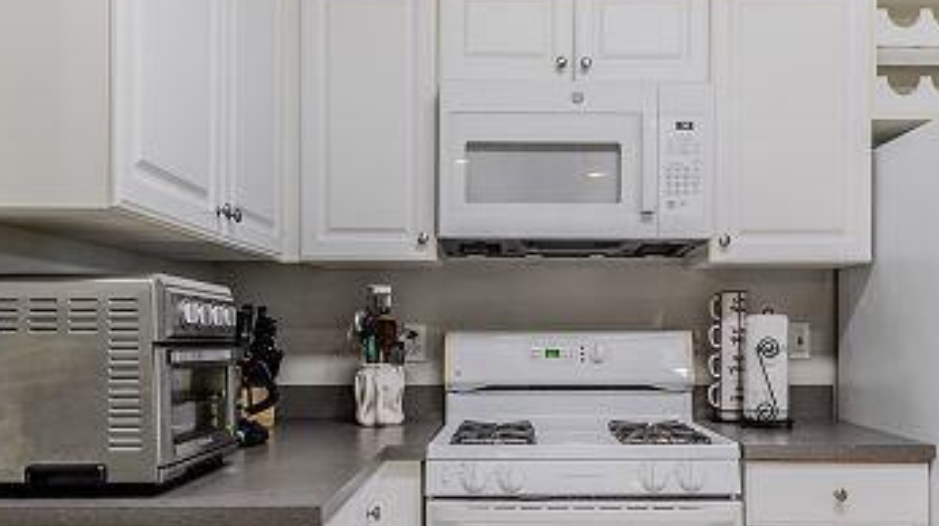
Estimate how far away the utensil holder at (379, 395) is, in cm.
277.9
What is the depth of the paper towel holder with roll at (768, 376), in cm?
272.5
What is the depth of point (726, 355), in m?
2.855
